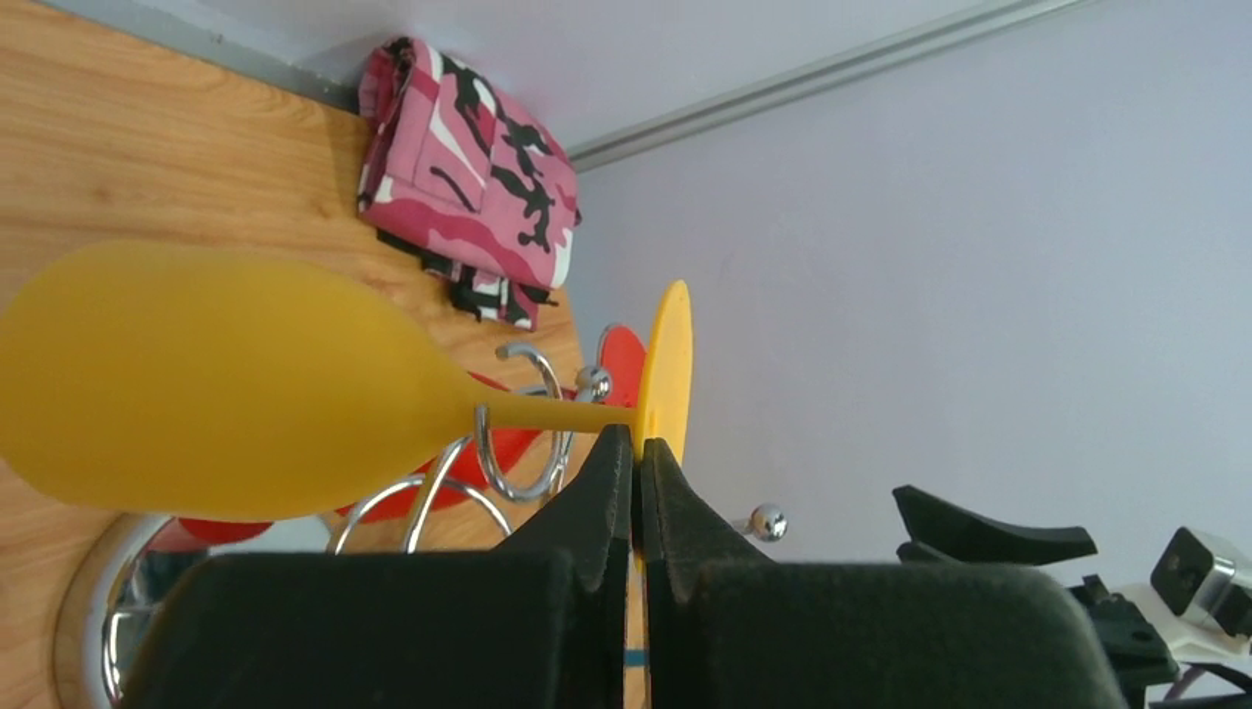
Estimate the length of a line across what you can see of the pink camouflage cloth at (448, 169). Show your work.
Real span ≈ 24.8 cm
Edge pixels: (359, 91), (566, 273)
Apparent span = √((566 − 359)² + (273 − 91)²) = 276 px
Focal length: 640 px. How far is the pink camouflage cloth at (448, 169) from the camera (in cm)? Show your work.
Distance = focal length × real span ÷ apparent span = 640 × 24.8 ÷ 276 = 57.5 cm
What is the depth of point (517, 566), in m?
0.035
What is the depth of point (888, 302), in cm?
78.3
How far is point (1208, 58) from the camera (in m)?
0.657
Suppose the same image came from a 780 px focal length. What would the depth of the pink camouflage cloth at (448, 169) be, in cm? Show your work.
Distance = focal length × real span ÷ apparent span = 780 × 24.8 ÷ 276 = 70.1 cm
